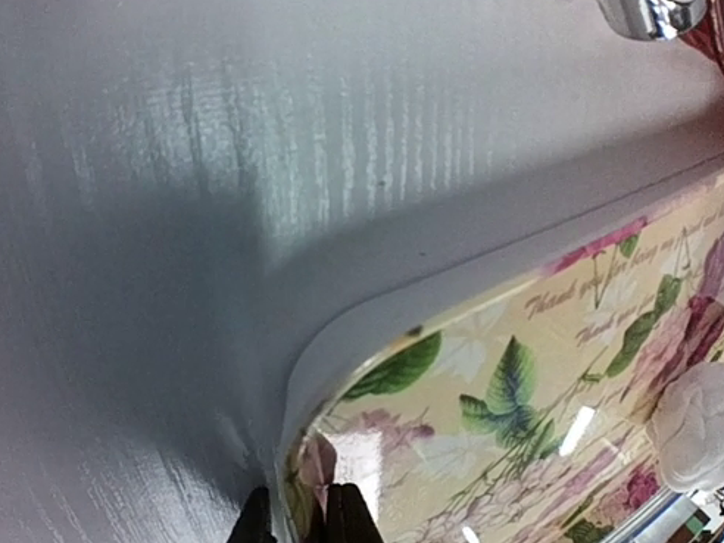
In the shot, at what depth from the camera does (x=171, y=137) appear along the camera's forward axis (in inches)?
2.12

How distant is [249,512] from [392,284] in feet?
0.152

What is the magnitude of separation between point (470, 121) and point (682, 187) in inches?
2.88

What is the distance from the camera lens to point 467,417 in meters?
0.108

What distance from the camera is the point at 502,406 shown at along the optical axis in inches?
4.45

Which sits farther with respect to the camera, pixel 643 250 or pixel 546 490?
pixel 546 490

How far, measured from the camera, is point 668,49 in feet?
0.294

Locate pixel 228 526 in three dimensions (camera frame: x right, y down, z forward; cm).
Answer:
(-2.7, 5.4, 9.5)

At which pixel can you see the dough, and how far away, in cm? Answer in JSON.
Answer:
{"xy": [704, 423], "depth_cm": 14.9}

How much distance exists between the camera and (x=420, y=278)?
8.3 centimetres

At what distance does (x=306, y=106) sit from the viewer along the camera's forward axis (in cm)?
6.0

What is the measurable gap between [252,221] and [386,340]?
26 millimetres

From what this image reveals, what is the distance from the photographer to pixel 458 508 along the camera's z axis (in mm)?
132

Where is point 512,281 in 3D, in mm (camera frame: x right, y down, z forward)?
(26, 2, 84)

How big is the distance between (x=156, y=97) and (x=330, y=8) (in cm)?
2.4

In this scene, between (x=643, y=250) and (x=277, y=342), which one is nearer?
(x=277, y=342)

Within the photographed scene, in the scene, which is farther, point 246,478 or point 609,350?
point 609,350

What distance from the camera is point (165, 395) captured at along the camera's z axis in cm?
7.1
